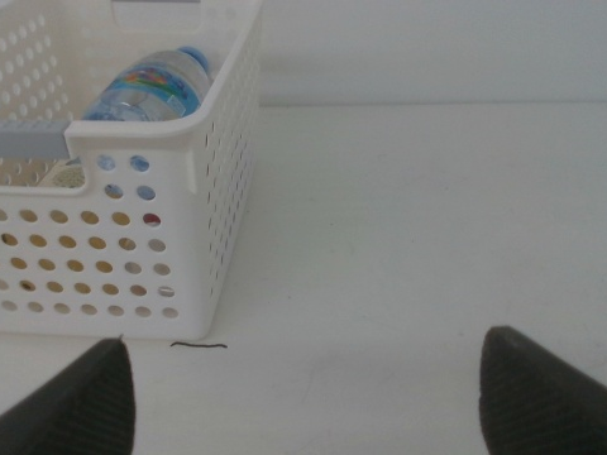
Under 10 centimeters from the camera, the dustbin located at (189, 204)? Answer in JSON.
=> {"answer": false}
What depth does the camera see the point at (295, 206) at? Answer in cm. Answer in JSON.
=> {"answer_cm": 45}
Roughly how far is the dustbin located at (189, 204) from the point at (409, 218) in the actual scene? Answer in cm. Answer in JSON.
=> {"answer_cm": 22}
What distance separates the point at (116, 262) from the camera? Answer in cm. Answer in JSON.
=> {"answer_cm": 29}
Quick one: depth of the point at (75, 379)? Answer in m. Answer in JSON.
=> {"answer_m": 0.09}
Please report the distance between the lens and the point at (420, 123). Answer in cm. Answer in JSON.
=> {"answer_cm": 58}
